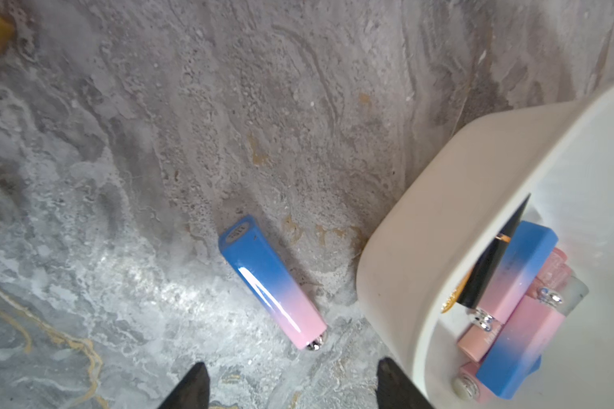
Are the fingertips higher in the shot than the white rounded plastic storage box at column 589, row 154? No.
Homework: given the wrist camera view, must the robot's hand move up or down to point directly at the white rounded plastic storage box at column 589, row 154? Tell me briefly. It's up.
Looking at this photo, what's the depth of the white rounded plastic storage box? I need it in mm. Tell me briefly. Estimated at 150 millimeters.
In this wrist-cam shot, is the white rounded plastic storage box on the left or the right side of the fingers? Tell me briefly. I'd say right.
